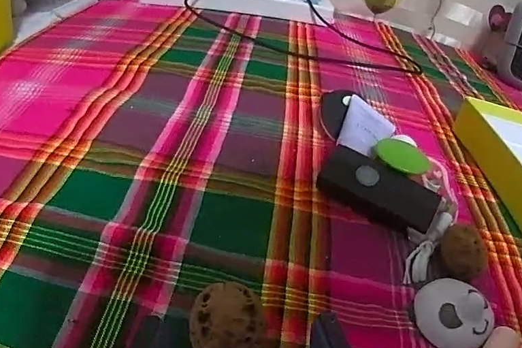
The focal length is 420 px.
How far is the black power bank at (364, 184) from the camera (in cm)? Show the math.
Physical size ≈ 6.4 cm
Edges: (324, 162), (431, 222)
Apparent size = √((431 − 324)² + (222 − 162)²) = 123 px
Distance from the camera = focal length × physical size / apparent size = 420 × 6.4 / 123 = 21.9 cm
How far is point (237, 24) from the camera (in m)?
0.452
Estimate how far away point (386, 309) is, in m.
0.178
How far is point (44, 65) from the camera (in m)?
0.317
